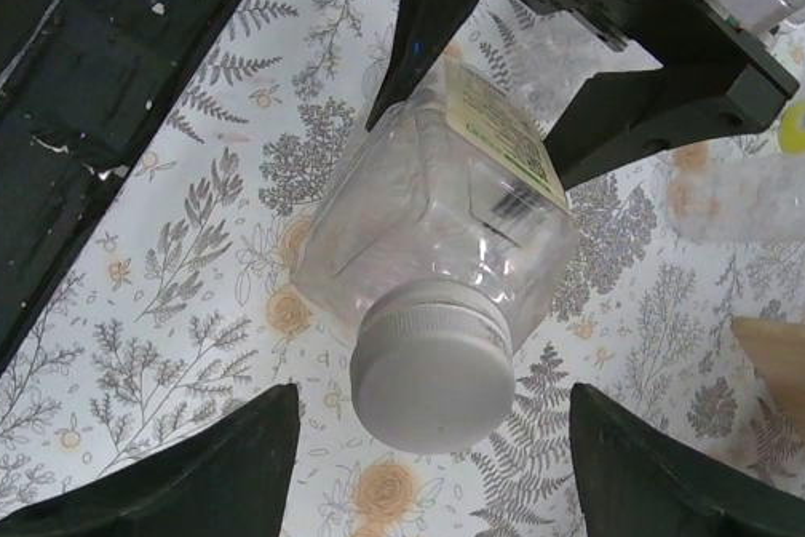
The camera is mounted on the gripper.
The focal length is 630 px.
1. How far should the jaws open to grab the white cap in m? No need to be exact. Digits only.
0.04
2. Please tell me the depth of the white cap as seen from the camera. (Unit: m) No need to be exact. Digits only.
0.15
